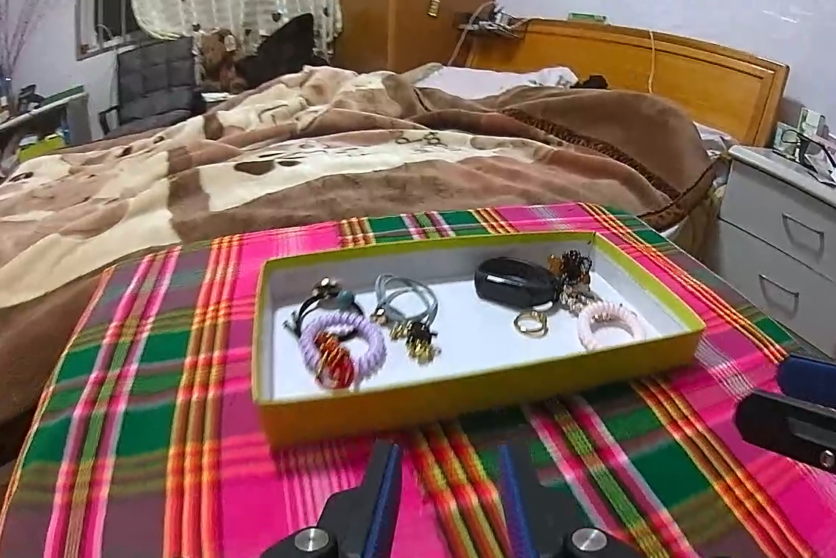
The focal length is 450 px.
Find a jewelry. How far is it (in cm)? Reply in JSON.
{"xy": [334, 367], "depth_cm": 24.8}
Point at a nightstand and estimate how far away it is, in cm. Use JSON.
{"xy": [796, 244], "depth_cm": 71.7}
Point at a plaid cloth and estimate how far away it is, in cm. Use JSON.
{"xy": [147, 460], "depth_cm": 19.5}
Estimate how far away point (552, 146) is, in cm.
97.5
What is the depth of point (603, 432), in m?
0.240
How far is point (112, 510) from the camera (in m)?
0.166
